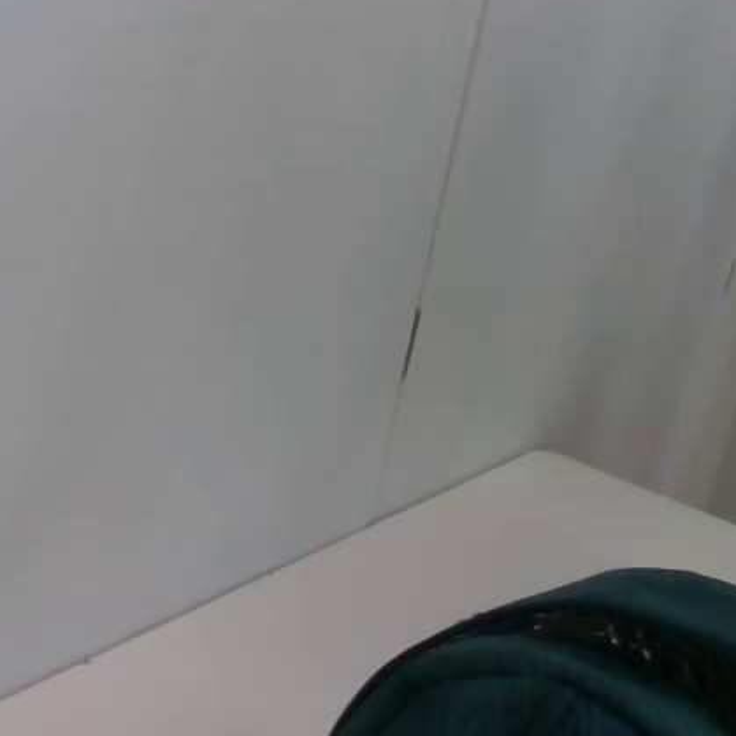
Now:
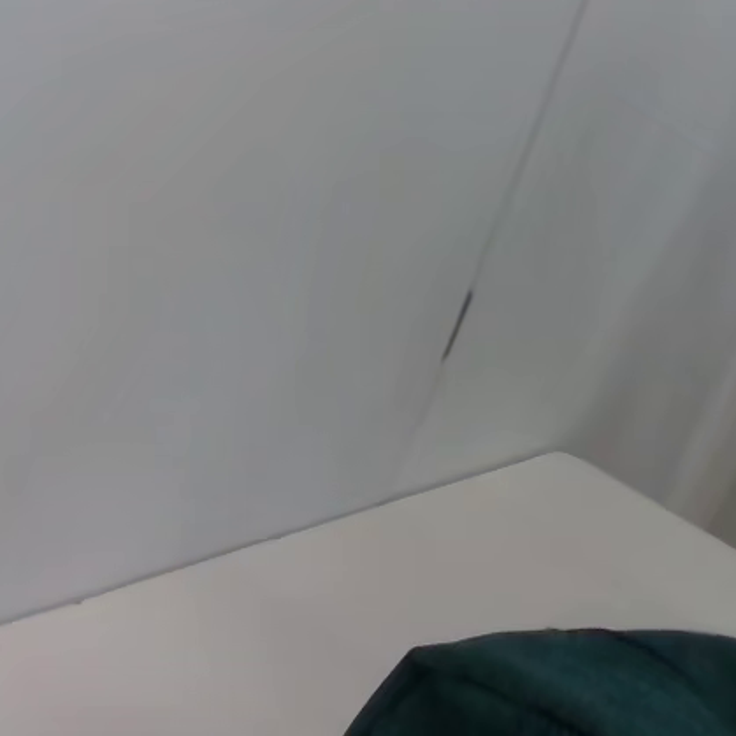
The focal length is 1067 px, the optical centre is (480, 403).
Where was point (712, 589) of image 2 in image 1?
[698, 557]
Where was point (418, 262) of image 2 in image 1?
[360, 294]
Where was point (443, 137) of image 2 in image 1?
[361, 175]
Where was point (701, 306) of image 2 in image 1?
[655, 288]
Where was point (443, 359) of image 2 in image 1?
[402, 380]
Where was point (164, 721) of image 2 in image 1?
out of view
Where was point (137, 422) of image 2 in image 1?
[113, 485]
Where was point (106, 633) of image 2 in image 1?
[115, 686]
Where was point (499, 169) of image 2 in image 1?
[423, 194]
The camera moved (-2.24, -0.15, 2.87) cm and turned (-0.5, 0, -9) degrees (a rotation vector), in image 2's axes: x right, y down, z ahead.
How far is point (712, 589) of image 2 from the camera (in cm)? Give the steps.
Match in image 1: (698, 557)
Lens distortion: small
With the camera's turn undone = (698, 557) rotated by (0.5, 0, 9) degrees = (672, 580)
Disparity in x = 672 - 712 = -40 px
Pixels from centre = 672 - 480 = 192 px
Depth = (focal length * move right - pixels from centre * move ahead) / disparity = (1067 * (-2.24) - 192 * 2.87) / (-40) = (-2390.08 - 551.04) / (-40) = -2941.12 / (-40) = 73.5 cm
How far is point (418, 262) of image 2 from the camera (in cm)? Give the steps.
Match in image 1: (360, 294)
Lens distortion: small
With the camera's turn undone = (360, 294) rotated by (0.5, 0, 9) degrees = (379, 267)
Disparity in x = 379 - 418 = -39 px
Pixels from centre = 379 - 480 = -101 px
Depth = (focal length * move right - pixels from centre * move ahead) / disparity = (1067 * (-2.24) - (-101) * 2.87) / (-39) = (-2390.08 - (-289.87)) / (-39) = -2100.21 / (-39) = 53.9 cm
